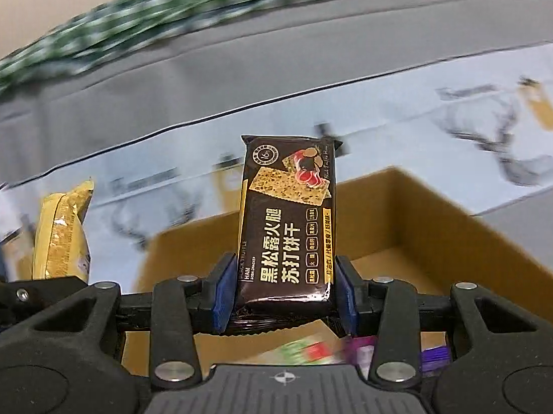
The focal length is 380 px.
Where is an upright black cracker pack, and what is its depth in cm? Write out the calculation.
Position in the image: (287, 220)
Opposite edges: (241, 224), (333, 228)
Apparent size = sqrt((333 - 241)^2 + (228 - 224)^2) = 92 px
True size: about 3.6 cm
Depth = focal length * true size / apparent size = 380 * 3.6 / 92 = 14.9 cm
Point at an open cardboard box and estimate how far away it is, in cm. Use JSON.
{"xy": [466, 235], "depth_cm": 28.3}
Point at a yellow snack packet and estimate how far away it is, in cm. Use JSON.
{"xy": [61, 235], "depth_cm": 14.8}
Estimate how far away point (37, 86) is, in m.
0.591
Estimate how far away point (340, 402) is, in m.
0.050
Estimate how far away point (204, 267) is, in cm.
41.2
